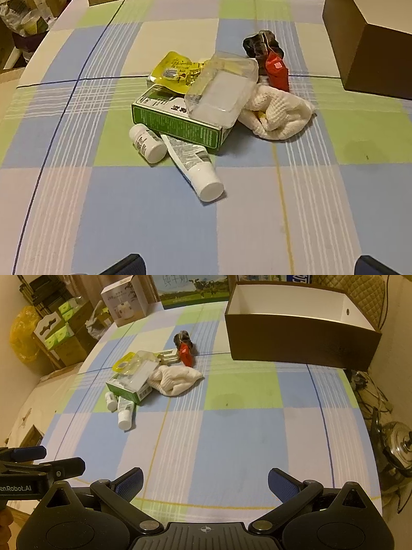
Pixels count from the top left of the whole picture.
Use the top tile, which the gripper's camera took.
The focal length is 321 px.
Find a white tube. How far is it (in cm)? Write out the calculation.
Location: (195, 165)
Opposite edges: (181, 173), (208, 154)
Apparent size = √((208 - 181)² + (173 - 154)²) = 33 px
Real size ≈ 3.6 cm
Distance from the camera = focal length × real size / apparent size = 321 × 3.6 / 33 = 35.0 cm
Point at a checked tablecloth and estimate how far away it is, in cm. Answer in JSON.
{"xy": [302, 209], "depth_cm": 34.1}
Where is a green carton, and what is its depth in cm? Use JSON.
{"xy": [177, 120], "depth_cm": 35.3}
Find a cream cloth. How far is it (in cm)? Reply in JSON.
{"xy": [276, 112], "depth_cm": 36.2}
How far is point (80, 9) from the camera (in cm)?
56.3
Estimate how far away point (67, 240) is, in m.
0.294
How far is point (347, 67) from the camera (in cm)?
44.7
